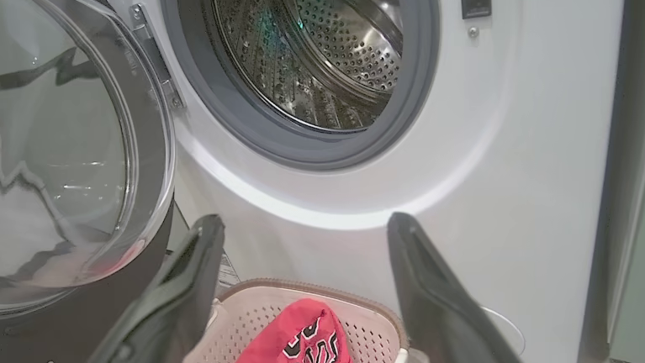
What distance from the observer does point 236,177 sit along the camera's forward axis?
2.010 ft

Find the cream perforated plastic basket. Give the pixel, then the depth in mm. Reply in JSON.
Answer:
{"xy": [369, 341], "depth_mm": 563}

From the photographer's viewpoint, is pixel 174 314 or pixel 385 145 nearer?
pixel 174 314

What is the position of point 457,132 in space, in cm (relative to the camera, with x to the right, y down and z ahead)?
(13.2, -4.8, 41.2)

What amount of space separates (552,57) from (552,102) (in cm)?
3.7

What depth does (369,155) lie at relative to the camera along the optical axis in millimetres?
482

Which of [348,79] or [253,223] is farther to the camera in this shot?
[348,79]

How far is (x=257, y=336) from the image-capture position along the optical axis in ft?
1.95

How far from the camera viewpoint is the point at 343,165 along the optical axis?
0.51m

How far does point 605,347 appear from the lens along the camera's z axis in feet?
1.85

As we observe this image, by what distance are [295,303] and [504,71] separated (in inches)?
15.95

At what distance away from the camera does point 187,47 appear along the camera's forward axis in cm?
52.2

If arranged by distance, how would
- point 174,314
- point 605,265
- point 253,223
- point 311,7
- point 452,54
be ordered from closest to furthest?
point 174,314
point 452,54
point 605,265
point 253,223
point 311,7

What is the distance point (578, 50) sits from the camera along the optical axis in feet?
1.02

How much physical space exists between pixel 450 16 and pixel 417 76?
0.06 m

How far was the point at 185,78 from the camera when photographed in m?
0.55

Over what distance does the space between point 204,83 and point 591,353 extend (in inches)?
25.30

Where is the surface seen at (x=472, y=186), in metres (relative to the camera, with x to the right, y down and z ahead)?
(0.148, 0.005, 0.416)
